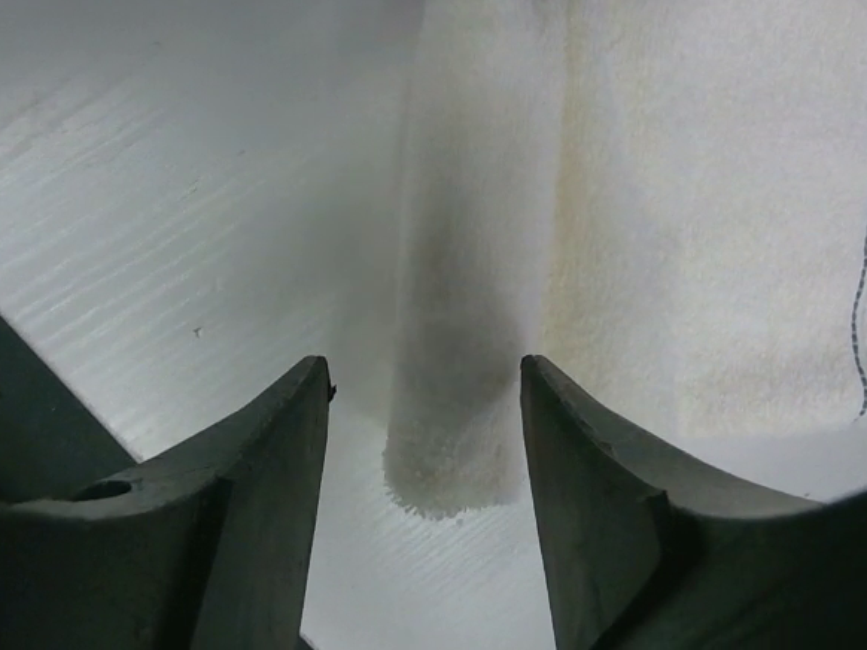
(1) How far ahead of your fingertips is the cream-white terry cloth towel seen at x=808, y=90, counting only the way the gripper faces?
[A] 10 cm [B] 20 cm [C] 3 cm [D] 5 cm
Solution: A
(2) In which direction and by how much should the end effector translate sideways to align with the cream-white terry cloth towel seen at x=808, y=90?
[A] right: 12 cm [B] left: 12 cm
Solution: A
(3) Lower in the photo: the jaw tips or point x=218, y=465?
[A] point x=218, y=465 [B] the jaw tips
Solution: A
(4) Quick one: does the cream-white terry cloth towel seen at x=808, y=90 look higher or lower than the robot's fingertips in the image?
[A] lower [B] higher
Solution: B
